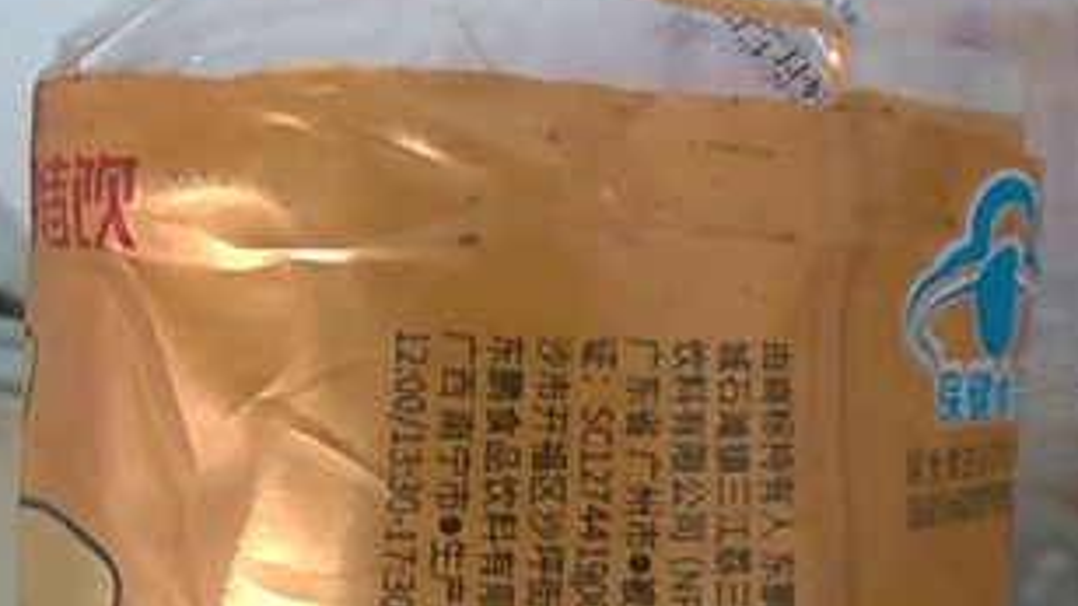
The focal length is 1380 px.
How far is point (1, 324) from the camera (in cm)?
75.8
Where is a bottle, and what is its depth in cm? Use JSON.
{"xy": [530, 355], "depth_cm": 5.8}
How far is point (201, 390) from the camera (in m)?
0.061
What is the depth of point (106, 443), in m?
0.063
